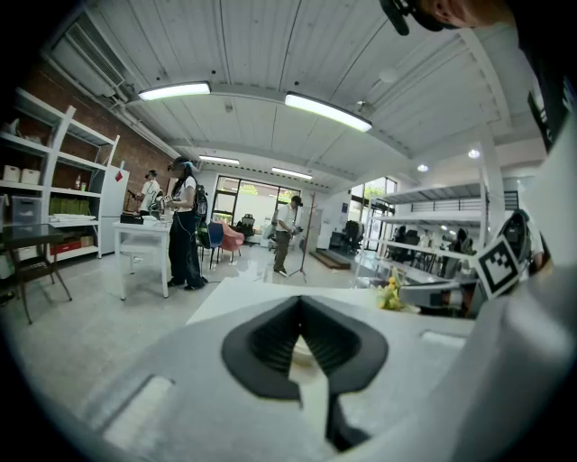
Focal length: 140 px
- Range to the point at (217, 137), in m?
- Maybe 2.697 m.
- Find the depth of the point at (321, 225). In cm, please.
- The depth is 490.4 cm.
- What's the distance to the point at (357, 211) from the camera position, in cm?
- About 480.9 cm.
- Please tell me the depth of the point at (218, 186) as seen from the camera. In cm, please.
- Its depth is about 412.5 cm.
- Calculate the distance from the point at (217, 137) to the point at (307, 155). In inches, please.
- It's about 90.7 in.
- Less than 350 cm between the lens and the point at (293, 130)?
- yes
